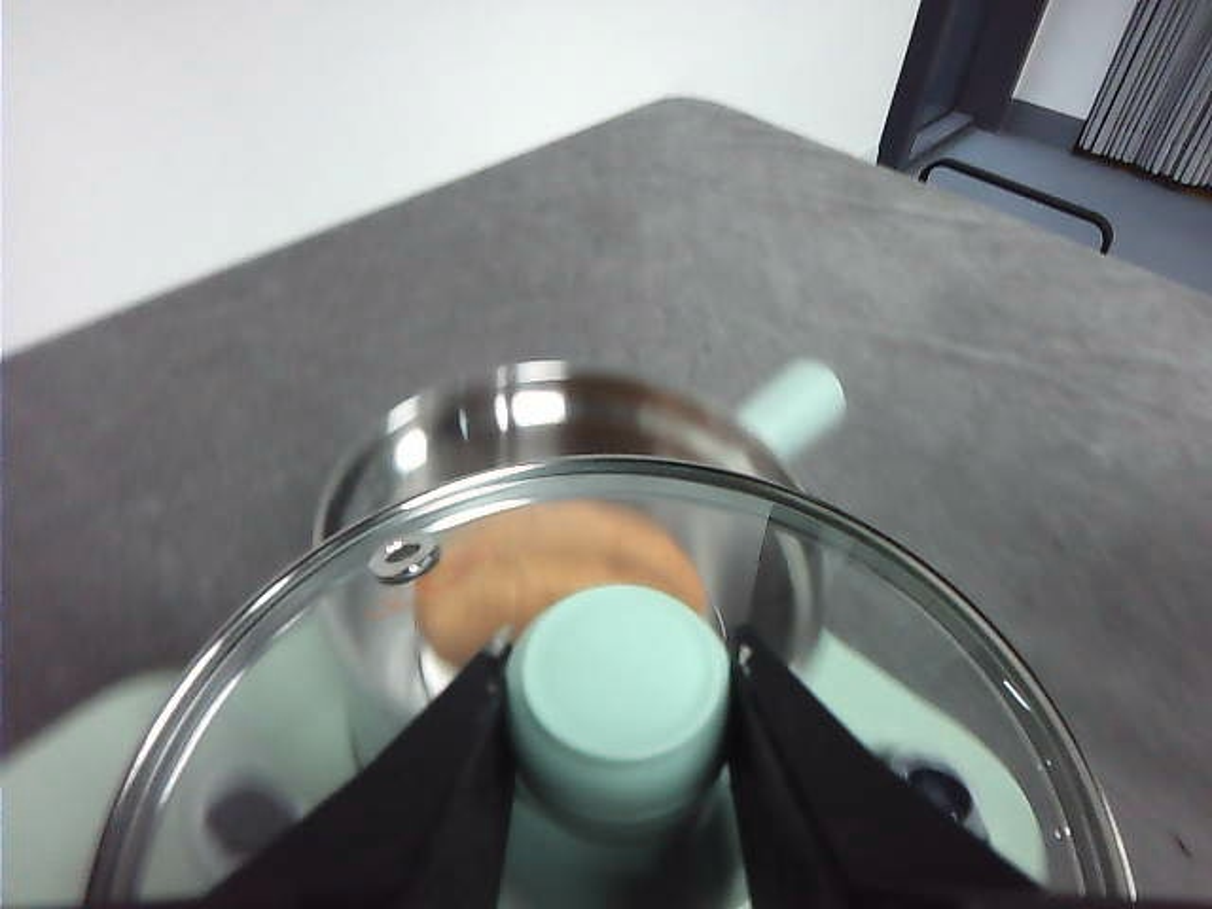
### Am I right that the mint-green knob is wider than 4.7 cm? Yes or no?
no

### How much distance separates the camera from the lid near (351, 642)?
roughly 16.9 cm

